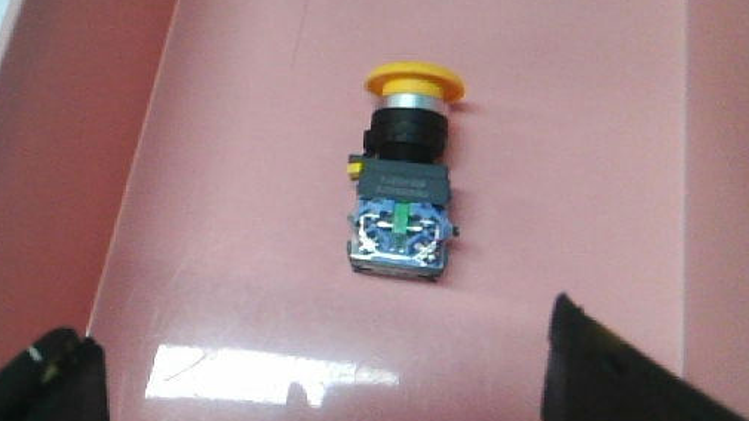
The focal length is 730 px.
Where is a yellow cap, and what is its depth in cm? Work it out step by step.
Position in the image: (402, 76)
Endpoints: (369, 75), (463, 84)
Size in the image = √((463 - 369)² + (84 - 75)²) = 94 px
True size ≈ 3.5 cm
Depth = focal length · true size / size in the image = 730 · 3.5 / 94 = 27.2 cm
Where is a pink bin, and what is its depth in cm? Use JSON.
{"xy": [149, 194], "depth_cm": 30.1}
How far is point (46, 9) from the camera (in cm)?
23.1
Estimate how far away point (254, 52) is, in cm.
31.8
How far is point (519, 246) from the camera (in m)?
0.282
